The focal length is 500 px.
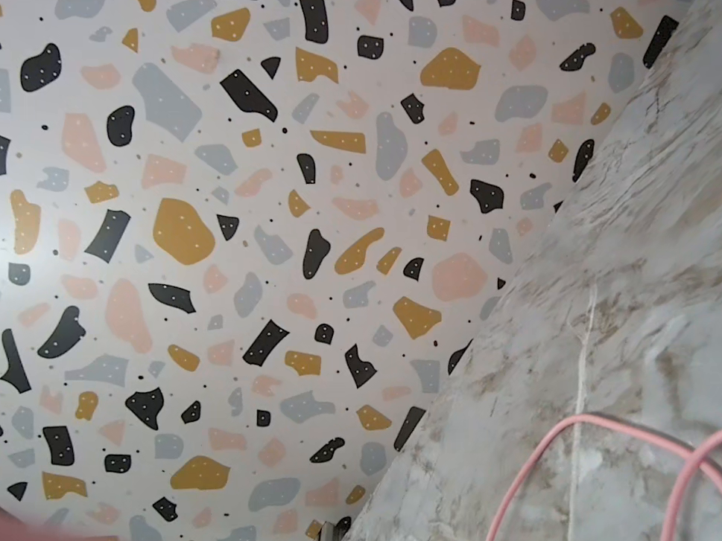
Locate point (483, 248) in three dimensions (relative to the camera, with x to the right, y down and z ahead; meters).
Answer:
(0.142, -0.023, 0.558)

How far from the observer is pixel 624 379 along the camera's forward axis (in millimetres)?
247

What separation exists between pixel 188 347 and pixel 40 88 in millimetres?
271

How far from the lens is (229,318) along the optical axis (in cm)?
57.9

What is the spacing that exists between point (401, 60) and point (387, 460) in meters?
0.420

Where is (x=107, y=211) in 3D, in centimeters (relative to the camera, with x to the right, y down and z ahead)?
(-24.9, -5.4, 57.2)

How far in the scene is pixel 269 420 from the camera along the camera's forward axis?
0.589 meters

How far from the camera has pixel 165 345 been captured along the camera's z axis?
1.917 feet

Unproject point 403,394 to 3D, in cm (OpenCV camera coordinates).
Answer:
(5.2, 13.6, 58.0)

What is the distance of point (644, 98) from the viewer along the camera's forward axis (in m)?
0.434

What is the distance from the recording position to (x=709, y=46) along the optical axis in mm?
368

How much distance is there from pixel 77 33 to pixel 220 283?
0.840ft

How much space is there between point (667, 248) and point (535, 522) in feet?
0.554

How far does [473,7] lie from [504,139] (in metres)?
0.130

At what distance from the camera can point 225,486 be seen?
59.9cm

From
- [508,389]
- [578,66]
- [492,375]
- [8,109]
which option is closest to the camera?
[508,389]

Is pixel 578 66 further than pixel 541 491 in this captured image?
Yes

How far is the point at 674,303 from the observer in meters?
0.244

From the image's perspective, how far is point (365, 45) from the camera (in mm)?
540

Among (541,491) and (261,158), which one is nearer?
(541,491)

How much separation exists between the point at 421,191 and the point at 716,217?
1.098 feet

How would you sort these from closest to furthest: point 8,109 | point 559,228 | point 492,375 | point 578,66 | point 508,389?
1. point 508,389
2. point 492,375
3. point 559,228
4. point 578,66
5. point 8,109

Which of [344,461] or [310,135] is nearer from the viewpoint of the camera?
[310,135]
